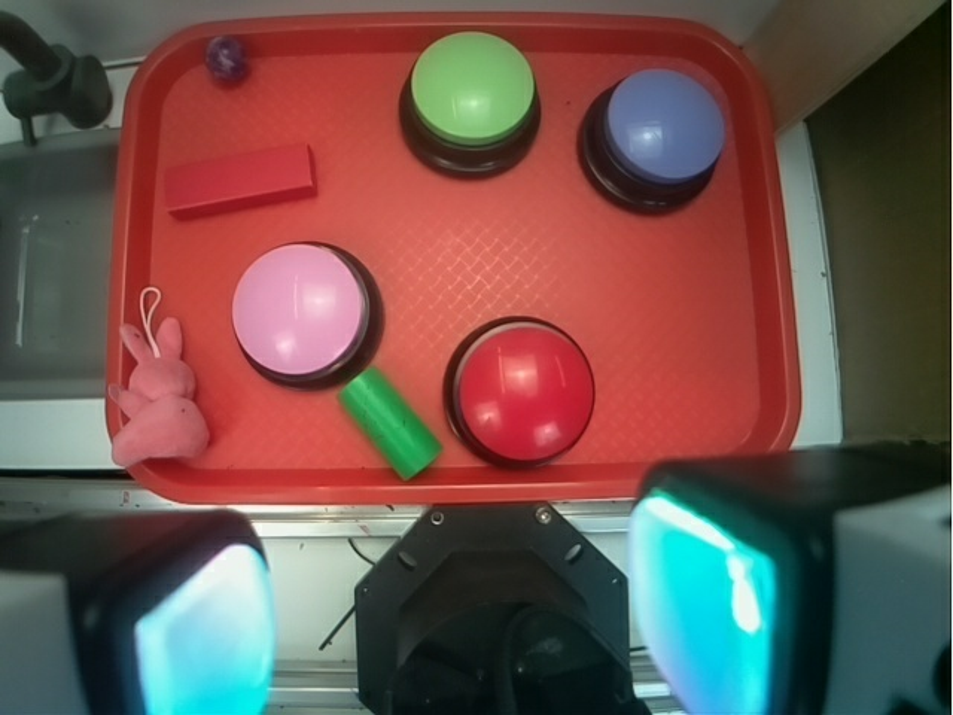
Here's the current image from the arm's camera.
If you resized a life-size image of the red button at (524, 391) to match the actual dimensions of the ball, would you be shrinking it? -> yes
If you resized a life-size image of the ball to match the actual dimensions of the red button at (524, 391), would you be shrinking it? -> no
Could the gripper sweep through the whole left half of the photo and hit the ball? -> yes
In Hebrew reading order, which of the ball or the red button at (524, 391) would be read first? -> the red button
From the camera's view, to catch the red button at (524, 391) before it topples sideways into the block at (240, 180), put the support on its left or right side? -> left
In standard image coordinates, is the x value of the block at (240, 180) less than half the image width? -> yes
